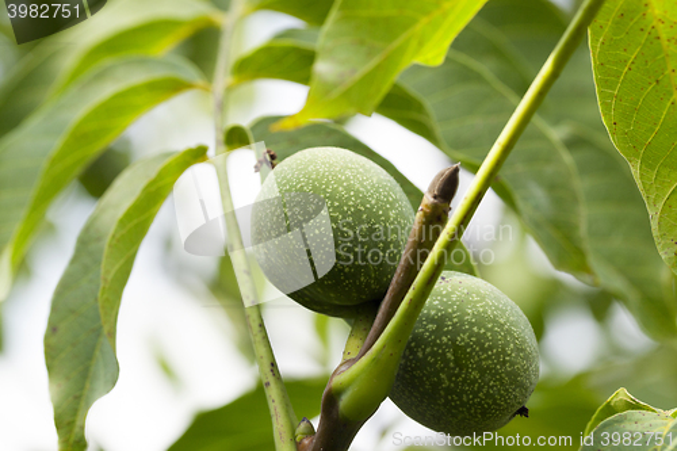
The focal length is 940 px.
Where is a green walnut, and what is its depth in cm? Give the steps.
Pixel: (331, 229)
Edges: (316, 148), (347, 316)
Span in the image = √((347 − 316)² + (316 − 148)²) = 171 px
Physical span ≈ 4.3 cm
Depth = focal length × physical span ÷ span in the image = 940 × 4.3 ÷ 171 = 23.6 cm
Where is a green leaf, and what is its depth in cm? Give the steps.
Pixel: (528, 163)
Edges: (436, 68), (588, 271)
Span in the image = √((588 − 436)² + (271 − 68)²) = 254 px
Physical span ≈ 8.7 cm
Depth = focal length × physical span ÷ span in the image = 940 × 8.7 ÷ 254 = 32.2 cm
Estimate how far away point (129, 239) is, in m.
0.263
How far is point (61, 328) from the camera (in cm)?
28.0
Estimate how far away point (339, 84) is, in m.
0.227
